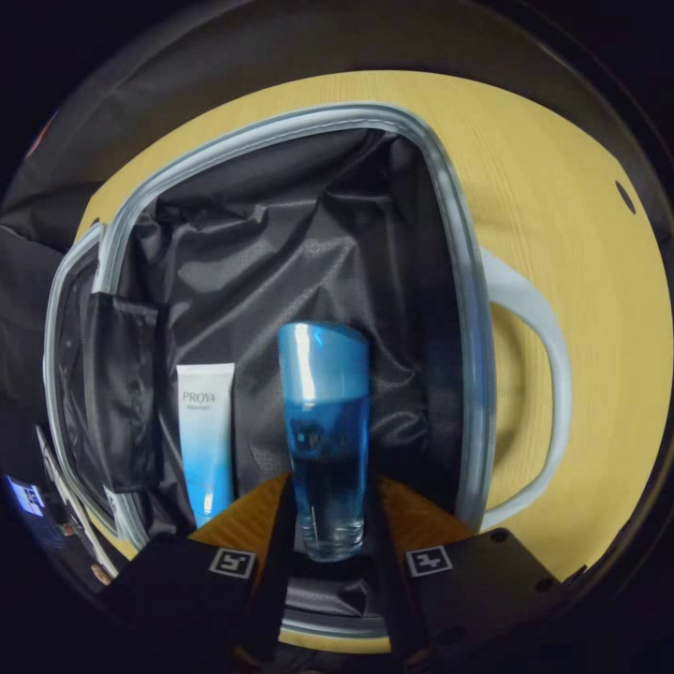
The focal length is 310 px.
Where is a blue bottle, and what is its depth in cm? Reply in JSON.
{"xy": [324, 430], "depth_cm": 12.1}
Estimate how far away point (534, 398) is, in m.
0.20
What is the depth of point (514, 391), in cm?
20.4
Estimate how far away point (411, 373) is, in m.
0.17
